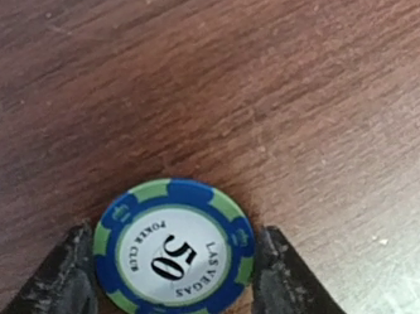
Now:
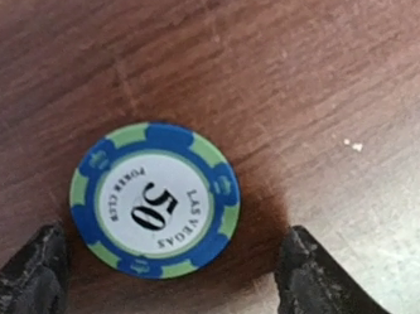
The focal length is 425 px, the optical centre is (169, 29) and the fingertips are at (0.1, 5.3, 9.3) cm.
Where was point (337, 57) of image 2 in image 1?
[370, 163]
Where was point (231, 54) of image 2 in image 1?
[275, 163]
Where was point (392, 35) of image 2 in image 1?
out of view
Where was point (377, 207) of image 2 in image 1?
[397, 292]
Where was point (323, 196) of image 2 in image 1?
[351, 286]
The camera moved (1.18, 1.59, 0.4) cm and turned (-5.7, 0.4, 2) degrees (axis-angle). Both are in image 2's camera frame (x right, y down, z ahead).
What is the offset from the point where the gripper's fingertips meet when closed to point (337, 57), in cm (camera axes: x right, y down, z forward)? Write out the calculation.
Same point in image 1: (370, 163)
Lens distortion: too large to triangulate
Estimated depth ≈ 9.7 cm
Right of the camera ≈ 4.0 cm
Down from the camera ≈ 0.7 cm
Offset = (right, down, depth) − fingertips = (4.0, 0.7, 9.7) − (0.1, 5.3, 9.3) = (3.9, -4.6, 0.4) cm
Between the fingers? no
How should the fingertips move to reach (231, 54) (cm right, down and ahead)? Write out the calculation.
Same point in image 1: (275, 163)
Lens distortion: too large to triangulate
Estimated depth ≈ 9.7 cm
Right of the camera = (x − centre x) × depth ÷ focal length = (231 − 169) × 9.7 ÷ 425 = 1.4 cm
Down from the camera = (y − centre y) × depth ÷ focal length = (54 − 29) × 9.7 ÷ 425 = 0.6 cm
Offset = (right, down, depth) − fingertips = (1.4, 0.6, 9.7) − (0.1, 5.3, 9.3) = (1.3, -4.7, 0.4) cm
Between the fingers? no
